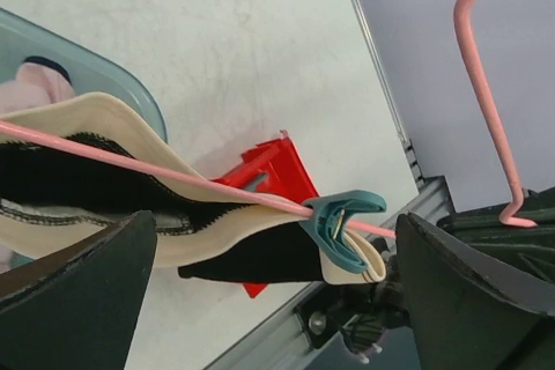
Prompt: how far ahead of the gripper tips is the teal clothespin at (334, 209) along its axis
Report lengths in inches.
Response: ~1.2 in

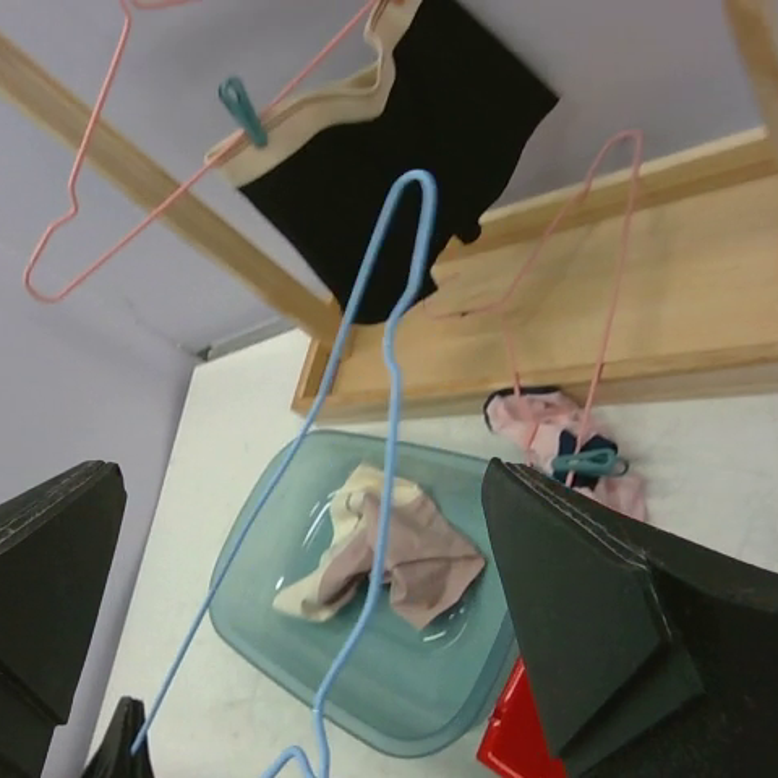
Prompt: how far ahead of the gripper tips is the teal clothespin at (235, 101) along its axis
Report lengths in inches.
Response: ~16.2 in

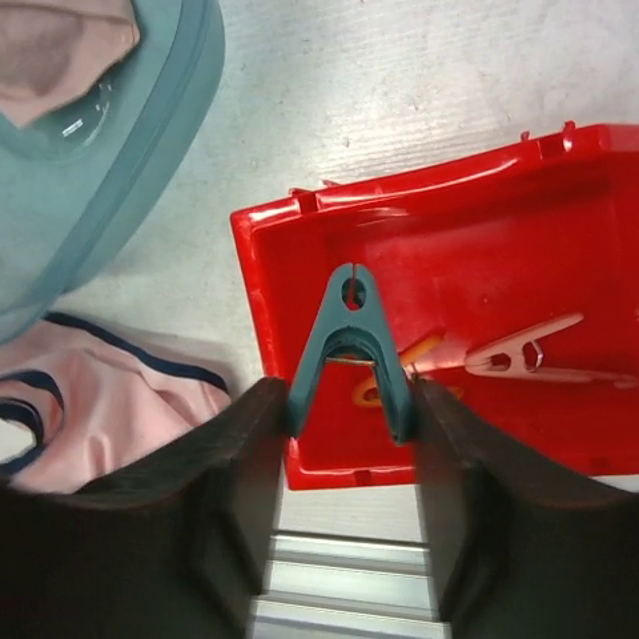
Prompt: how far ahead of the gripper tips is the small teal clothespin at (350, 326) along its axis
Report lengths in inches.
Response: ~0.4 in

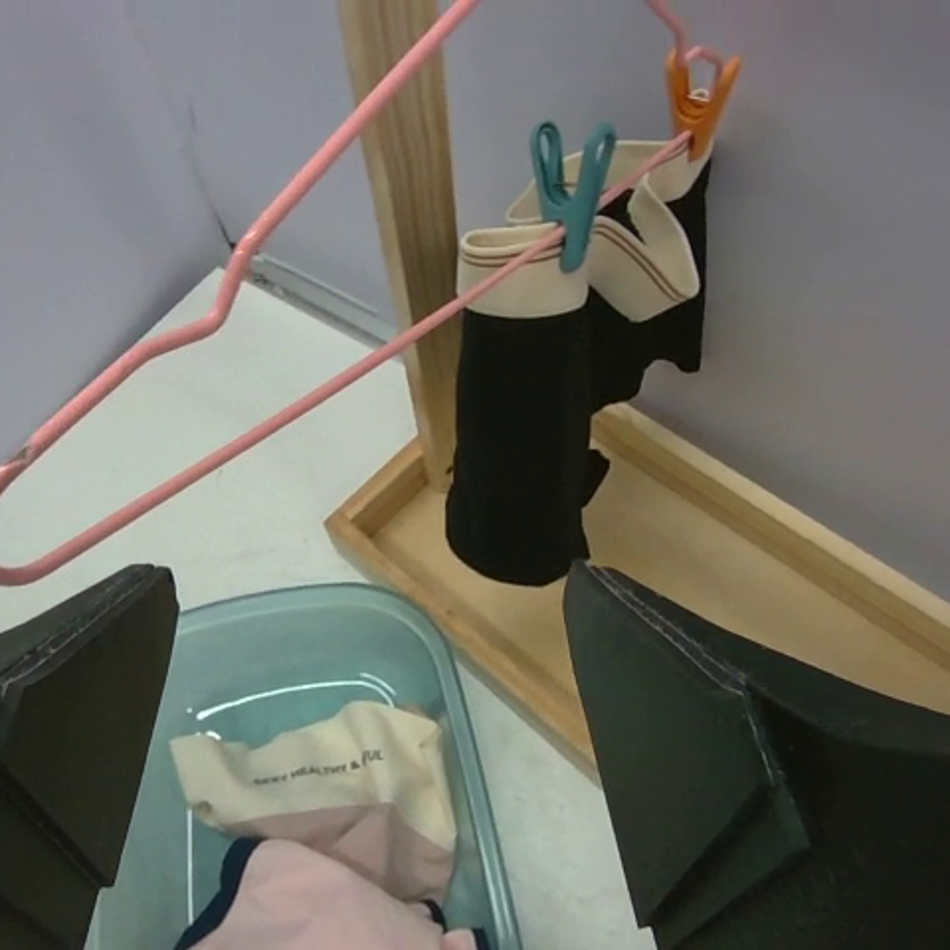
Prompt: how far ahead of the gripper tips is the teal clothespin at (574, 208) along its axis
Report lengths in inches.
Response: ~7.5 in

